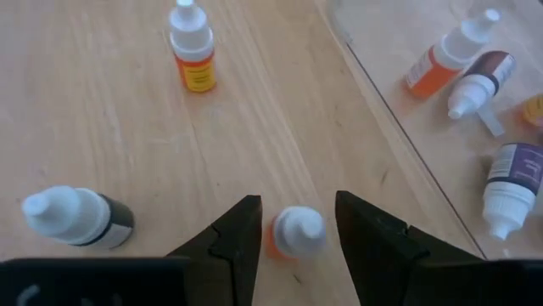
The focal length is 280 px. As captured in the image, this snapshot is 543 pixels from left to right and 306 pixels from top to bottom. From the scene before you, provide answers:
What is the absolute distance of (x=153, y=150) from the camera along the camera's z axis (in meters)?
0.128

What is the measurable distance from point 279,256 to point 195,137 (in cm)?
6.7

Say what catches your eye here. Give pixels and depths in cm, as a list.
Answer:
- white cap [296,231]: 8.0 cm
- orange-labelled bottle [191,51]: 11.4 cm

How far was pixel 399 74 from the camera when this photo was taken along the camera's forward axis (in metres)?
0.162

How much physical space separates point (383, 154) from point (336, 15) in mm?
95

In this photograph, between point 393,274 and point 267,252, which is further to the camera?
point 267,252

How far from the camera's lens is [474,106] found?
5.58 inches

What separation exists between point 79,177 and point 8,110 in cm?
4.9

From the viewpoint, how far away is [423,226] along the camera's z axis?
132 millimetres

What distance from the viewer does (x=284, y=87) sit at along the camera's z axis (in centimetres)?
14.9

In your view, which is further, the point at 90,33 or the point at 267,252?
the point at 90,33

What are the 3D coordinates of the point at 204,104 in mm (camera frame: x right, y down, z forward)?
(-34, -25, 139)

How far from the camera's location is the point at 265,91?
0.482 ft

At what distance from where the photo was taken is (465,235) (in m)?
0.133

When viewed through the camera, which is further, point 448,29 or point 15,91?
point 448,29

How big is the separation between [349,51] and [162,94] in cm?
10.9

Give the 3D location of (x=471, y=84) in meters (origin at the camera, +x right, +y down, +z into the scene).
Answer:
(0.105, -0.036, 0.143)

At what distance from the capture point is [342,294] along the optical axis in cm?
11.7
